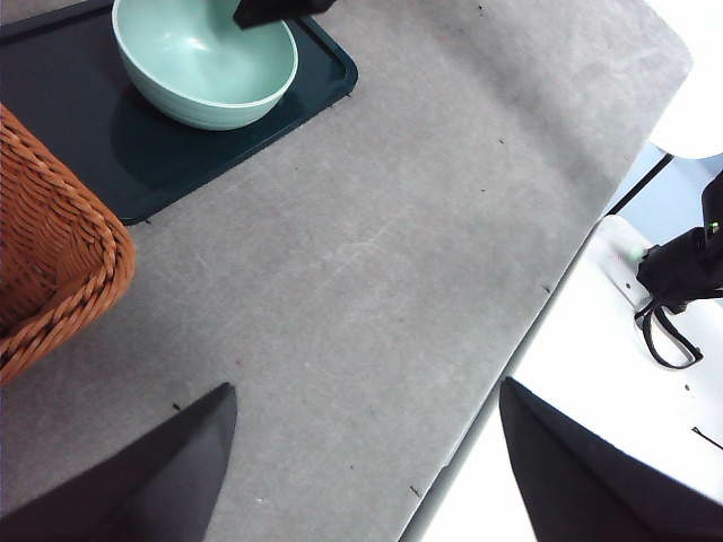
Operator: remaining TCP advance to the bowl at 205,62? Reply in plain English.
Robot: Along the tool axis, the bowl at 205,62 sits beyond the tool tip by 32.9 centimeters.
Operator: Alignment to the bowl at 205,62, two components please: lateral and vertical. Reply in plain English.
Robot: In the wrist camera view, aligning the jaws with the bowl at 205,62 takes a move of 13.0 centimeters to the left and 8.3 centimeters up.
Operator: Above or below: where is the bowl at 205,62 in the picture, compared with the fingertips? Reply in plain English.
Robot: In the picture, the bowl at 205,62 is above the fingertips.
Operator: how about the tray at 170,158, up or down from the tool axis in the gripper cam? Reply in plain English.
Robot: For the fingers to point right at the tray at 170,158, the wrist-cam view says move up.
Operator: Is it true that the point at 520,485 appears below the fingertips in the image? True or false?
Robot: True.
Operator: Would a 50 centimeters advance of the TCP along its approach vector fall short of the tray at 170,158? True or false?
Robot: false
